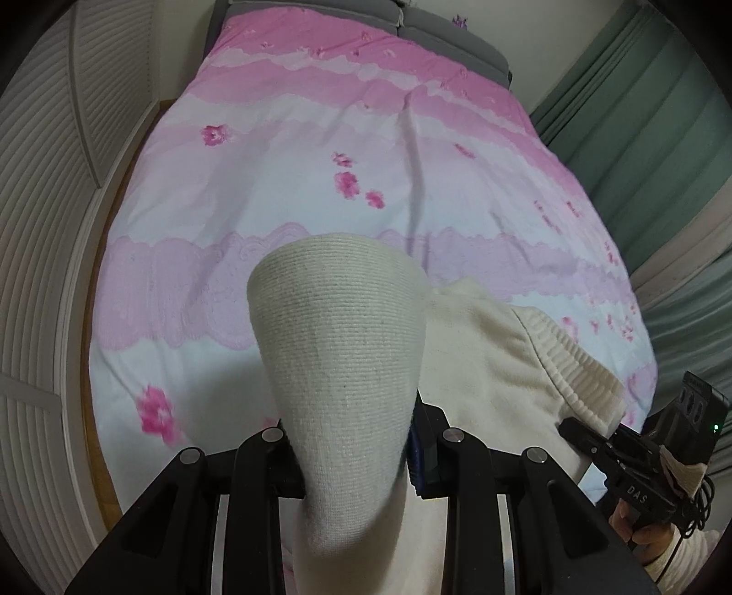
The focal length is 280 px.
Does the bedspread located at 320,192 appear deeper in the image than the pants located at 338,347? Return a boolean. true
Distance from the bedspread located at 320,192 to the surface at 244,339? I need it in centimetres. 22.1 centimetres
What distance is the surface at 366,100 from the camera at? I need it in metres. 0.573 metres
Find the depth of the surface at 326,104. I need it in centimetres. 49.9 centimetres
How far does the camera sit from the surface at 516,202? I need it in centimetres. 56.7 centimetres
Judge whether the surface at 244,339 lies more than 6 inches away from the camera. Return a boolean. true
